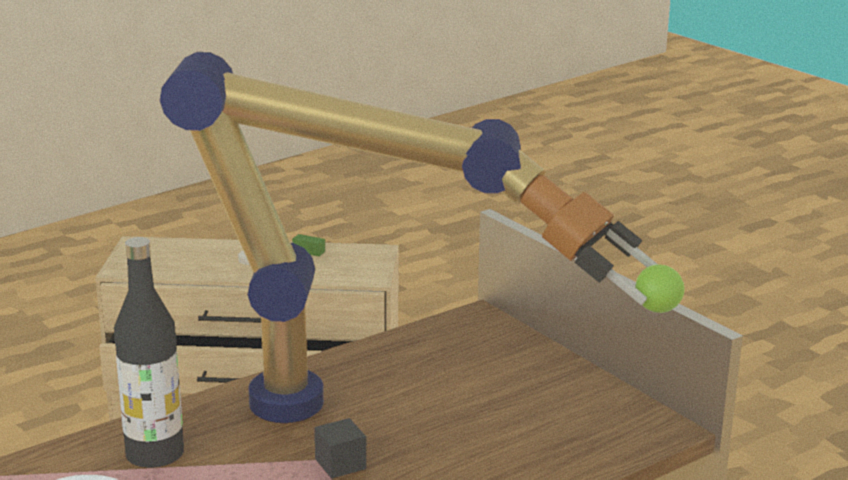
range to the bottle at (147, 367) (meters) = 1.70
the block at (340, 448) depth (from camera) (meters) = 1.73
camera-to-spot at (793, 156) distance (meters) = 5.15
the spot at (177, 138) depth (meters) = 4.74
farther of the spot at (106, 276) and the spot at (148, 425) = spot at (106, 276)
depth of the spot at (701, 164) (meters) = 5.06
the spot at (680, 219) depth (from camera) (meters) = 4.58
